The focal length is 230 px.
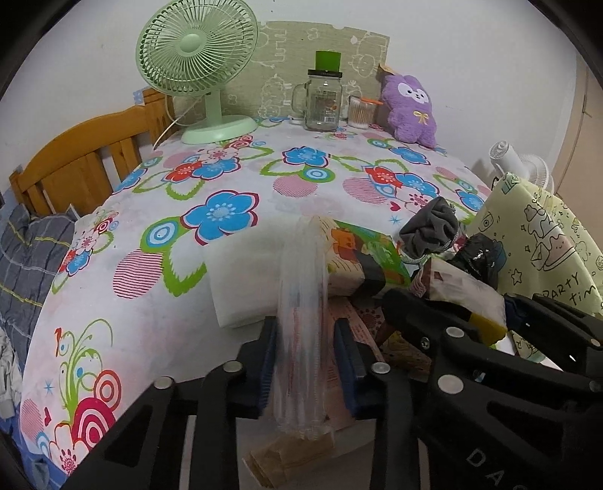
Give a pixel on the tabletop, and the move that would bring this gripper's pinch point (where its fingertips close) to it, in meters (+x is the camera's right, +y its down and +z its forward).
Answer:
[158,234], offset (-0.149, -0.065, 0.073)

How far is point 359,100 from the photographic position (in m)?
0.437

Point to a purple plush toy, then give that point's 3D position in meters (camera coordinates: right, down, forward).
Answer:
(410, 109), at (0.250, -0.359, 0.412)

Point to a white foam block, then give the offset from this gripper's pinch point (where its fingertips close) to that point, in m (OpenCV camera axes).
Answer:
(241,279), offset (-0.041, -0.024, 0.019)

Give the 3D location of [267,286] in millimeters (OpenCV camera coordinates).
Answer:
(-24, 15, 148)

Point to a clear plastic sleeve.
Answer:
(301,302)

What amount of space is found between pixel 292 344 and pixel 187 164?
0.347 metres

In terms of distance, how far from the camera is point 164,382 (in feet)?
0.204

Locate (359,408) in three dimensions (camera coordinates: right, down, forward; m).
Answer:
(0.018, 0.046, 0.062)

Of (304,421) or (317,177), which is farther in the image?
(317,177)

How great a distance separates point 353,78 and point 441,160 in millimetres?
311

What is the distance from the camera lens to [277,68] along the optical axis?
1.383 feet

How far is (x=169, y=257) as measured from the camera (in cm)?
18.4

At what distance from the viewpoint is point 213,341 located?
139 mm

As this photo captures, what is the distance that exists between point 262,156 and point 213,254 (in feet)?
0.759

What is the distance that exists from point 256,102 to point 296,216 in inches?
18.25

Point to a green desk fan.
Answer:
[198, 57]

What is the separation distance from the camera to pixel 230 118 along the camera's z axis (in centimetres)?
44.4

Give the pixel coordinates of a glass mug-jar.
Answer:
[324,102]

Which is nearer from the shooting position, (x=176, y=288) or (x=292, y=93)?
(x=176, y=288)

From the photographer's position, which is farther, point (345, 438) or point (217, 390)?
point (345, 438)

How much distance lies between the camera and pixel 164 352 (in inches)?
5.03

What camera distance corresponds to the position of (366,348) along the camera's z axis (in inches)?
3.47
